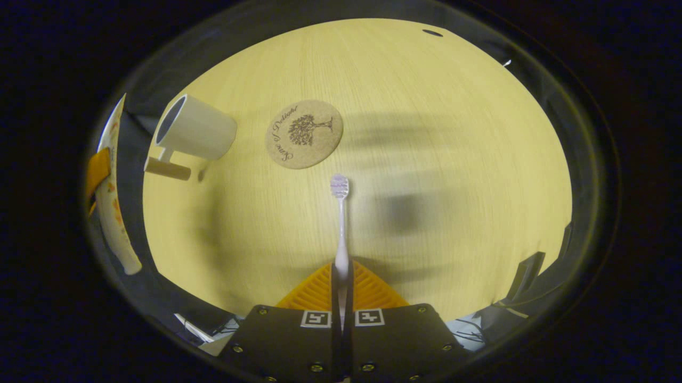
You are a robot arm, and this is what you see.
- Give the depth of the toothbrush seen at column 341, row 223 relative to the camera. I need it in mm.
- Roughly 144 mm
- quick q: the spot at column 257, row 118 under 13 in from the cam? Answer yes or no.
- Yes
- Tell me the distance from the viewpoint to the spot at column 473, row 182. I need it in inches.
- Roughly 5.2 in
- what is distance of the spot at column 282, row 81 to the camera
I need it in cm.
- Roughly 19.2 cm
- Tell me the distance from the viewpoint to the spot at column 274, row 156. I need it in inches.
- Roughly 6.8 in
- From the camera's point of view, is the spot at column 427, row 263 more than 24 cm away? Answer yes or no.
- No
